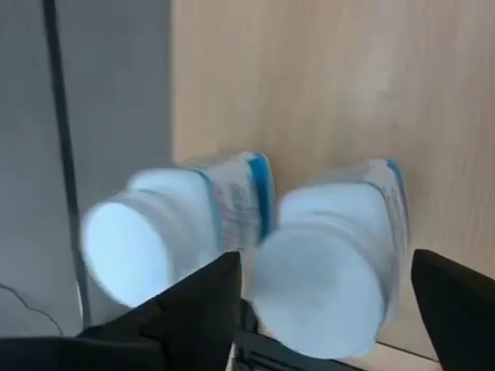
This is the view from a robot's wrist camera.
Q: Counting pixel rows from the top of the image, which of the white cap seen at (301, 289) or the white bottle seen at (189, 213) has the higher row index?
A: the white cap
Q: On a mirror-reversed display of this view, which side of the white cap seen at (301, 289) would the white bottle seen at (189, 213) show up on, right or left?
A: right
Q: Between the white bottle seen at (189, 213) and the white cap seen at (301, 289), which would max() with key set to pixel x return, the white cap seen at (301, 289) or the white bottle seen at (189, 213)?
A: the white cap
